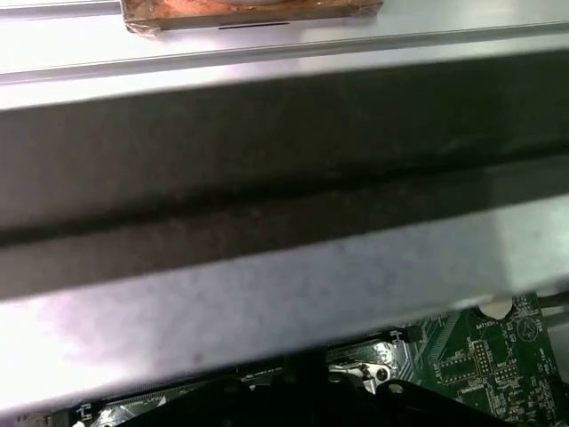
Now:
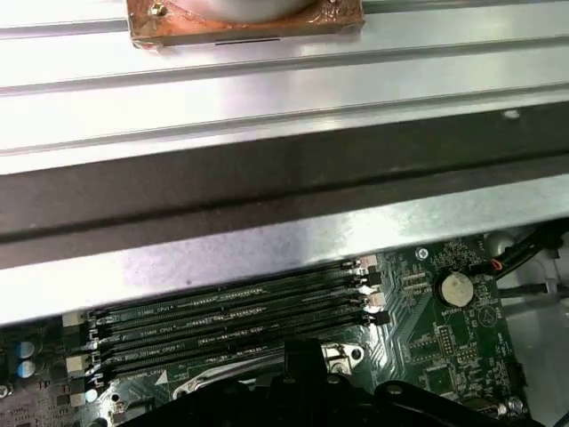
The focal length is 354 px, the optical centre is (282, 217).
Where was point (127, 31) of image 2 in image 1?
[120, 13]
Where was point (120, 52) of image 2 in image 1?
[113, 38]
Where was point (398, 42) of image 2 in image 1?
[419, 26]
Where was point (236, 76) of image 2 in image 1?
[243, 63]
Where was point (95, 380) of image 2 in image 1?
[81, 411]
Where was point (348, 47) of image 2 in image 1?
[365, 32]
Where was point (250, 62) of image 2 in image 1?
[257, 48]
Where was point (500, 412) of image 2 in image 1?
out of view
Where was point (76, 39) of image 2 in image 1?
[64, 22]
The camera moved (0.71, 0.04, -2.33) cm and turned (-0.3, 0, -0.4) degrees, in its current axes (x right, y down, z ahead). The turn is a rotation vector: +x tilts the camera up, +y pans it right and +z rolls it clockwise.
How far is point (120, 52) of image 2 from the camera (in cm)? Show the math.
Same point in image 1: (113, 38)
Lens distortion: small
Without the rotation = (113, 38) rotated by (0.3, 0, 0.4) degrees = (114, 34)
Disparity in y = 34 - 52 = -18 px
Pixels from centre = 34 - 217 = -183 px
Depth = (focal length * move down - pixels from centre * move ahead) / disparity = (354 * 0.04 - (-183) * (-2.33)) / (-18) = (14.16 - 426.39) / (-18) = -412.23 / (-18) = 22.9 cm
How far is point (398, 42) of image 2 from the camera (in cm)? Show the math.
Same point in image 1: (419, 26)
Lens distortion: small
Without the rotation = (419, 26) rotated by (0.3, 0, 0.4) degrees = (421, 25)
Disparity in x = 421 - 398 = 23 px
Pixels from centre = 421 - 282 = 139 px
Depth = (focal length * move right - pixels from centre * move ahead) / disparity = (354 * 0.71 - 139 * (-2.33)) / 23 = (251.34 - (-323.87)) / 23 = 575.21 / 23 = 25.0 cm
